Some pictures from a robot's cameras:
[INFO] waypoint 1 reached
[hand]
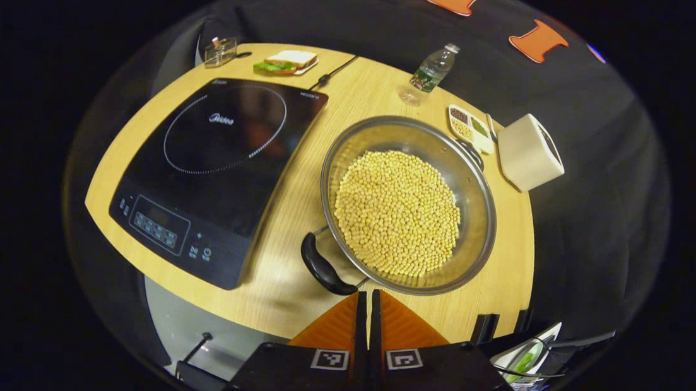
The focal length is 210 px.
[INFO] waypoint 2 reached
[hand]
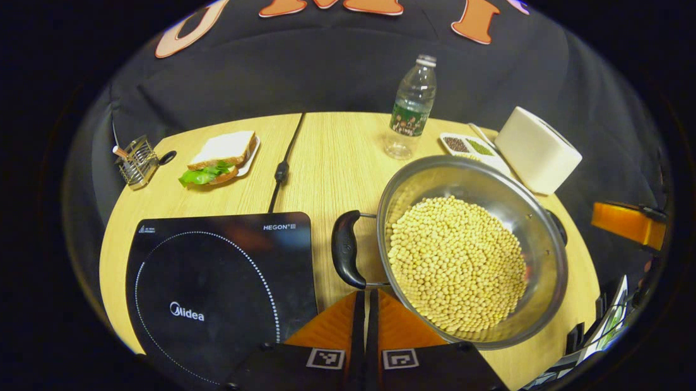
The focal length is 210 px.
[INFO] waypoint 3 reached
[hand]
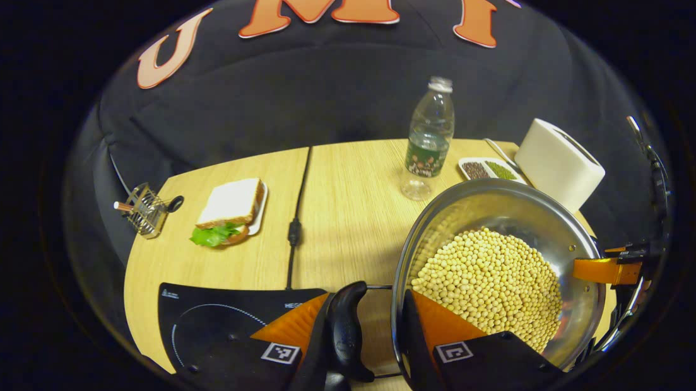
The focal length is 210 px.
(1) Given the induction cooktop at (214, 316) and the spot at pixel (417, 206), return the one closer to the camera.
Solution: The induction cooktop at (214, 316).
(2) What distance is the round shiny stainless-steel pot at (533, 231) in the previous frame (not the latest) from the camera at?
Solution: Approximately 187 mm.
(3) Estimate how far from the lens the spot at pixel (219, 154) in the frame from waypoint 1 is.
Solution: Approximately 179 mm.
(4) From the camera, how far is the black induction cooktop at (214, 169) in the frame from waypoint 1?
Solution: Approximately 171 mm.
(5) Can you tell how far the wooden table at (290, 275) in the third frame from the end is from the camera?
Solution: Approximately 180 mm.
